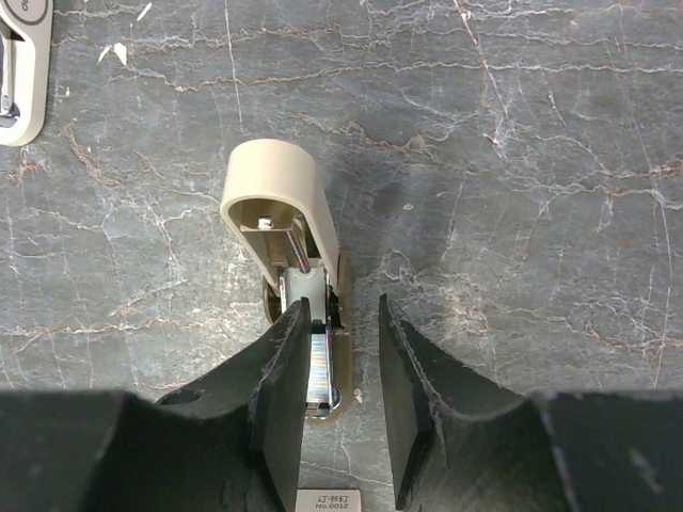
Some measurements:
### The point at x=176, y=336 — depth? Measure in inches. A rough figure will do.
7 inches.

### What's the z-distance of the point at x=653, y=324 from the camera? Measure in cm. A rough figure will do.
16 centimetres.

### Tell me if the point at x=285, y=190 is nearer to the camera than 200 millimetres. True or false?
True.

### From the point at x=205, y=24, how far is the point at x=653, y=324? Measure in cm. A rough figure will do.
19 centimetres.

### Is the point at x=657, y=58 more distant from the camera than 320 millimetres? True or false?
False.

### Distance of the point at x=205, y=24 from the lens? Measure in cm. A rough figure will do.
17 centimetres.

